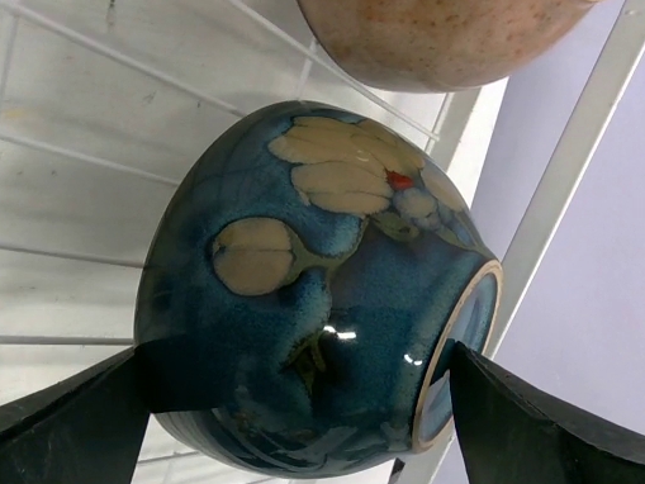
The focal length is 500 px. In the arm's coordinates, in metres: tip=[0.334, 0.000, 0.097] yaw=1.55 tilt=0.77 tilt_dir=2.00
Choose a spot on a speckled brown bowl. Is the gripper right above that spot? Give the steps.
Speckled brown bowl: pixel (399, 42)
Where the gripper would land: (299, 358)
Gap right in the picture ~ 0.051 m
Gap up in the picture ~ 0.081 m
Picture right, in the arm's axes = (cos(yaw), sin(yaw)) = (cos(1.55), sin(1.55)) = (0.021, 1.000)
Picture up, in the arm's axes = (-sin(yaw), cos(yaw)) = (-1.000, 0.021)
Move = gap right * picture right + gap up * picture up = 0.051 * (0.021, 1.000) + 0.081 * (-1.000, 0.021) = (-0.080, 0.053) m
New position = tip + move = (0.334, 0.000) + (-0.080, 0.053) = (0.254, 0.053) m
Length of the move = sqrt((-0.080)**2 + 0.053**2) = 0.096 m
Lined up (within 0.02 m)? 0.096 >= 0.02, so no
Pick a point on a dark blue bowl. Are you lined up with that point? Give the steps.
Dark blue bowl: pixel (321, 270)
Where the gripper would land: (299, 358)
Gap right in the picture ~ -0.009 m, ignoring height (the point only appears right of the landing spot because of the viewpoint)
Gap up in the picture ~ 0.042 m
Picture right, in the arm's axes = (cos(yaw), sin(yaw)) = (cos(1.55), sin(1.55)) = (0.021, 1.000)
Picture up, in the arm's axes = (-sin(yaw), cos(yaw)) = (-1.000, 0.021)
Move = gap right * picture right + gap up * picture up = -0.009 * (0.021, 1.000) + 0.042 * (-1.000, 0.021) = (-0.042, -0.008) m
New position = tip + move = (0.334, 0.000) + (-0.042, -0.008) = (0.292, -0.008) m
Length of the move = sqrt((-0.042)**2 + (-0.008)**2) = 0.043 m
Lined up (within 0.02 m)? 0.043 >= 0.02, so no
